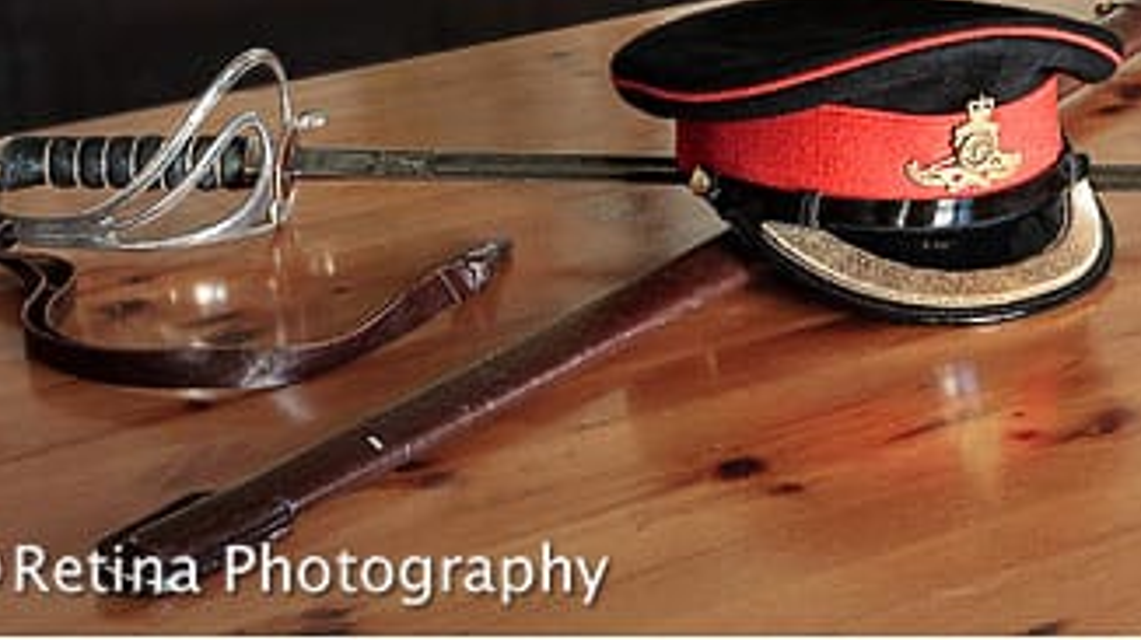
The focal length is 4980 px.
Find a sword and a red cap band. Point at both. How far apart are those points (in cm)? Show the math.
Sword: at (1100, 173), depth ≈ 253.5 cm
Red cap band: at (883, 148), depth ≈ 237.4 cm
Difference in the image plane ≈ 10.7 cm
Depth difference = 253.5 − 237.4 = 16.1 cm
Distance = √(difference in the image plane² + depth difference²) = √(10.7² + 16.1²) = 19.3 cm
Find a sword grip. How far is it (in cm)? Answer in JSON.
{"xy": [103, 162], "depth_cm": 241.4}
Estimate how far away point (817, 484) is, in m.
2.208
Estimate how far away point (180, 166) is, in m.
2.425
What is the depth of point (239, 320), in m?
2.437
